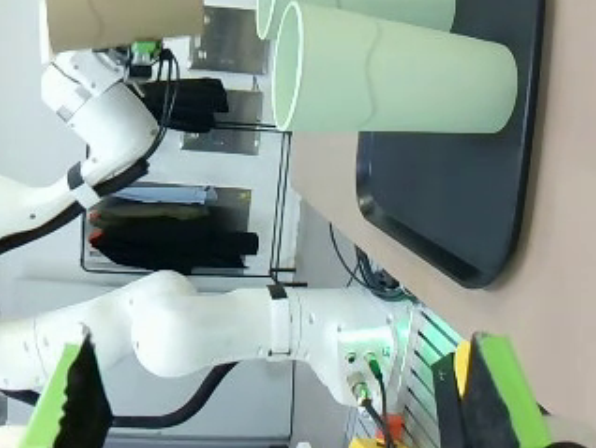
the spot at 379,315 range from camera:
99.3 centimeters
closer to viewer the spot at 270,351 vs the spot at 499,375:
the spot at 499,375
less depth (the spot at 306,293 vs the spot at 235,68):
the spot at 306,293
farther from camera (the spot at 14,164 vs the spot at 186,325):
the spot at 14,164
